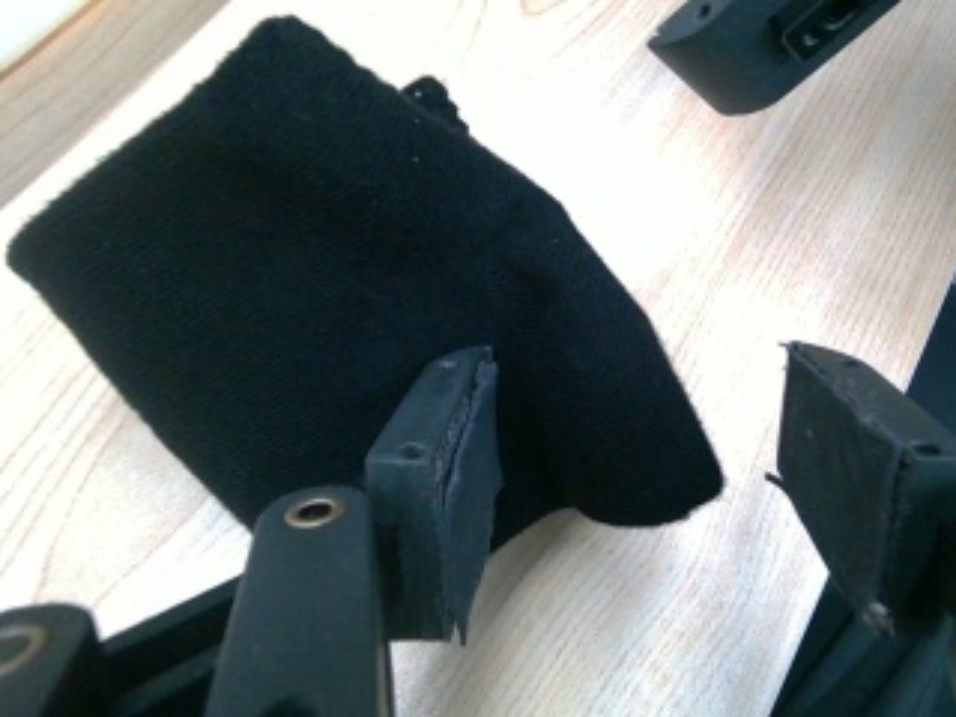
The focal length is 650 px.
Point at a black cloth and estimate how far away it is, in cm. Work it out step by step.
Location: (303, 243)
Edges: (215, 493), (553, 203)
Apparent size = sqrt((553 - 215)**2 + (493 - 203)**2) = 445 px
Actual size ~ 7.0 cm
Distance from the camera = focal length * actual size / apparent size = 650 * 7.0 / 445 = 10.2 cm
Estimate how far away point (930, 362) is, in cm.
22.2
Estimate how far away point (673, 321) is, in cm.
15.5
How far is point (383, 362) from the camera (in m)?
0.10
